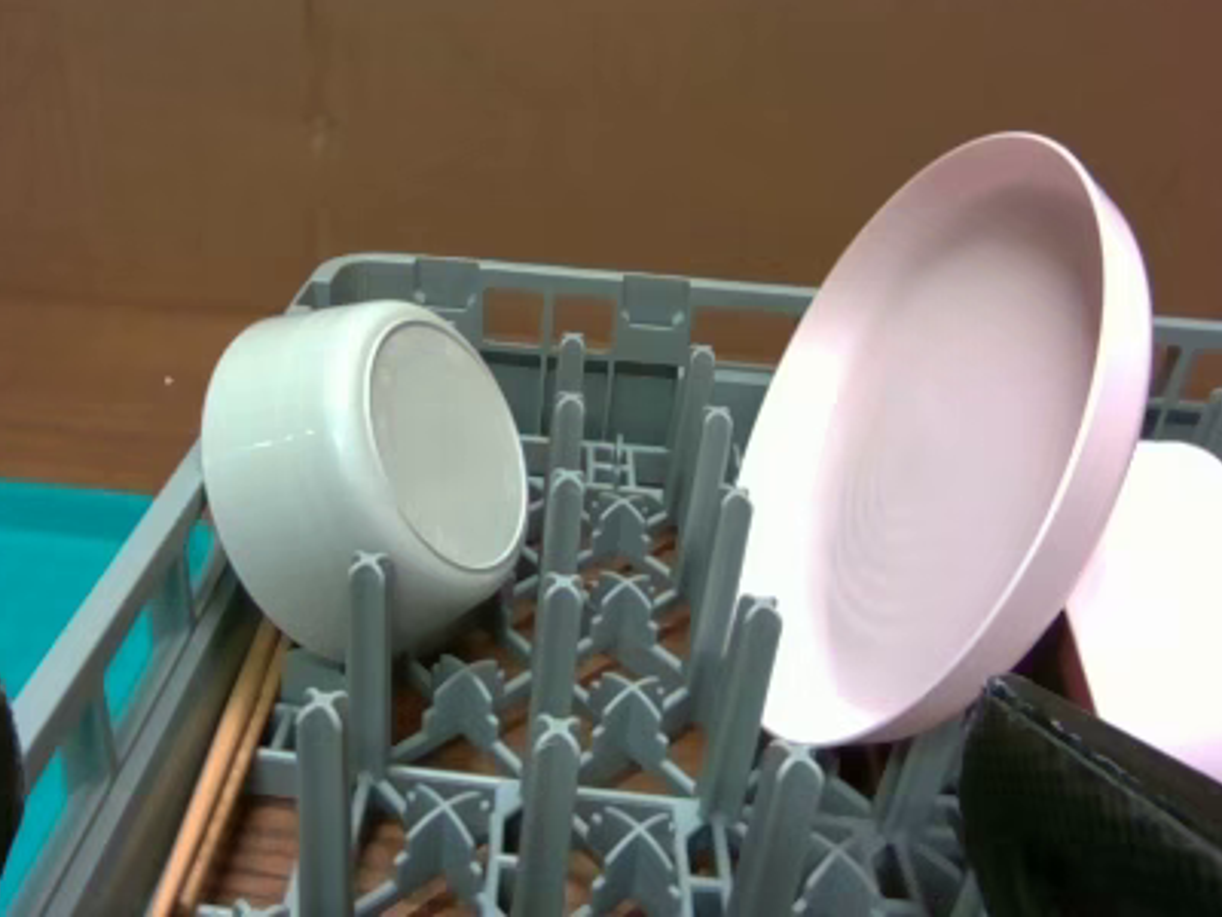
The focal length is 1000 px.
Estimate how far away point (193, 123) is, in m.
0.587
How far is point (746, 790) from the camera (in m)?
0.273
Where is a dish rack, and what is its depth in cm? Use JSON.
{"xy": [566, 784], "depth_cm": 20.6}
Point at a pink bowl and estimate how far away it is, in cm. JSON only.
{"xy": [945, 429], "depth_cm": 28.8}
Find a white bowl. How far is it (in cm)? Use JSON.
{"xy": [362, 444], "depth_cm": 27.0}
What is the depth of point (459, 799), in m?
0.275
